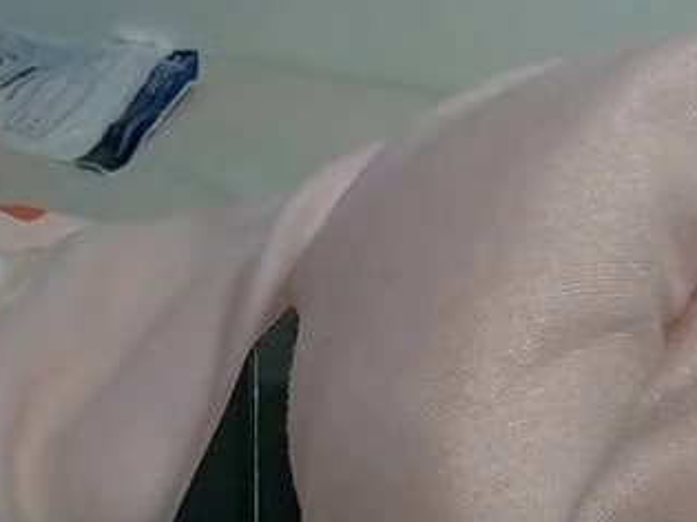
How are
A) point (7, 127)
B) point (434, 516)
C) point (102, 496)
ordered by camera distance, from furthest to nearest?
point (7, 127), point (102, 496), point (434, 516)

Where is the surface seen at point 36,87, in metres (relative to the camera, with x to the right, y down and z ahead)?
(-0.294, -0.164, 0.819)

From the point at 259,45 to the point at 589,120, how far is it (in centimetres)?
80.9

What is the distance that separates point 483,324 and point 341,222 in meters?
0.024

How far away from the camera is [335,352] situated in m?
0.073

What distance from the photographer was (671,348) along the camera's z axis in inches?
2.96

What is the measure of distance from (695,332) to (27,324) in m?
0.095

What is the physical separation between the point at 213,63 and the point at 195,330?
786 millimetres

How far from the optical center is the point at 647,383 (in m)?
0.073

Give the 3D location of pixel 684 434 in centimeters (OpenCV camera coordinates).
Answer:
(2.6, 1.4, 7.4)

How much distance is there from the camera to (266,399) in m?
0.081

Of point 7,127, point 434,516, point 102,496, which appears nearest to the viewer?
point 434,516

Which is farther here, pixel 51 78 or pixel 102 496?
pixel 51 78

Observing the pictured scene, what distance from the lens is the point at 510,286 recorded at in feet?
0.217

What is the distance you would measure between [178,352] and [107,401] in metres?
0.011

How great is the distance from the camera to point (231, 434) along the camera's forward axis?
0.079 metres

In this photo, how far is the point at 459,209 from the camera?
0.072m

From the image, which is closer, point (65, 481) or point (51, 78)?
point (65, 481)

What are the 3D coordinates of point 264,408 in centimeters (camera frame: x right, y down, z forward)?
(-0.8, 1.3, 8.1)

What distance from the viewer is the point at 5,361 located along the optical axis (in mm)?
126

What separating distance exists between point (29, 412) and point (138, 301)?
0.083 feet

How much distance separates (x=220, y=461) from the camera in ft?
0.254
